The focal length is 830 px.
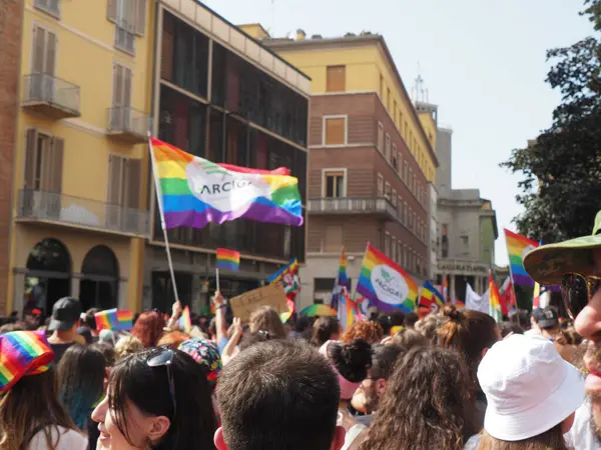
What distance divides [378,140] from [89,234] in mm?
24281

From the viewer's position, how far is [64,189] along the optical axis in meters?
24.0

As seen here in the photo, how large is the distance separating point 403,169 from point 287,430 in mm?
54949

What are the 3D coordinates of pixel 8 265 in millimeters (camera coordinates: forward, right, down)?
(21859, -7722, 1073)

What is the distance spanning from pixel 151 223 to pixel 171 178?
54.2ft

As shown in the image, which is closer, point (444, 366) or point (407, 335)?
point (444, 366)

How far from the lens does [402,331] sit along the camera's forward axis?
6660 mm

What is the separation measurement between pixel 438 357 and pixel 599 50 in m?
20.8

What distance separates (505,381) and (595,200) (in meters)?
20.7

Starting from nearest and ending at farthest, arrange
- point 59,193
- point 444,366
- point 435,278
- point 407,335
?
point 444,366 < point 407,335 < point 59,193 < point 435,278

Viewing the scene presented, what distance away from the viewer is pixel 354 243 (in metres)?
44.9

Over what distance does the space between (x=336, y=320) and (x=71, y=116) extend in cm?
1745

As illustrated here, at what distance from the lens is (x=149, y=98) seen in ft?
91.2

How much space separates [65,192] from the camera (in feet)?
79.0

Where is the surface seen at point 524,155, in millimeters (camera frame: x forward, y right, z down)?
(24281, 6576, -2045)

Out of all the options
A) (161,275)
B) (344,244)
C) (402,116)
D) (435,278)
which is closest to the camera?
(161,275)

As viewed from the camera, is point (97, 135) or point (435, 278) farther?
point (435, 278)

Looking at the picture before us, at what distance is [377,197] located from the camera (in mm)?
44625

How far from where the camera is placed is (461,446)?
3422mm

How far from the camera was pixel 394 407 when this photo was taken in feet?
11.8

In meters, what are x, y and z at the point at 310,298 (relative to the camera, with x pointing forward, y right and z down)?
(42.88, 0.49, 3.82)

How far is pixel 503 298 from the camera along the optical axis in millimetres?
18328

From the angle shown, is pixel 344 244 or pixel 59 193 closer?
pixel 59 193
